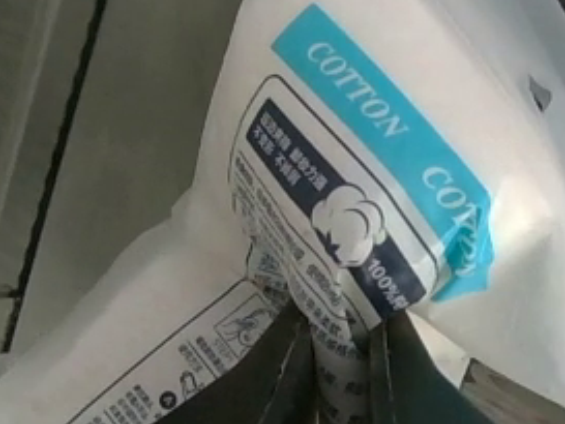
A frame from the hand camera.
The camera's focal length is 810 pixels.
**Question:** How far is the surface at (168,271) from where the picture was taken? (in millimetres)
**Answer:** roughly 158 mm

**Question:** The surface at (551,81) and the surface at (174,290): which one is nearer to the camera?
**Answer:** the surface at (551,81)

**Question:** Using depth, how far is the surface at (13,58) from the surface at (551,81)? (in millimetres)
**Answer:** roughly 109 mm

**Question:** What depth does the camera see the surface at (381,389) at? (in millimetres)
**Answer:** roughly 98 mm

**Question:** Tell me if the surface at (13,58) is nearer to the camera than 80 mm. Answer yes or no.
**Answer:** no

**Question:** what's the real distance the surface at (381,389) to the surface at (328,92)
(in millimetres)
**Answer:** roughly 53 mm

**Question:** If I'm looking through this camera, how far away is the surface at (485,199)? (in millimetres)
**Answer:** roughly 122 mm

